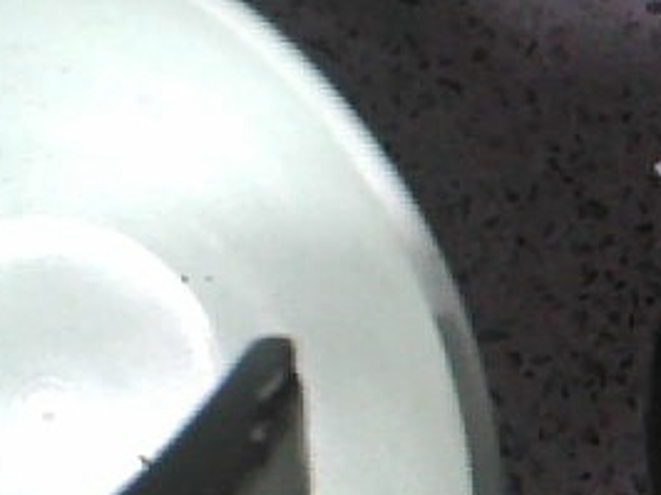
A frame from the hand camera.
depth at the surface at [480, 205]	6.8 inches
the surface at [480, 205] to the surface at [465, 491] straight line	2.3 inches
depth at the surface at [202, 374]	7.1 inches
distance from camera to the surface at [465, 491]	4.8 inches
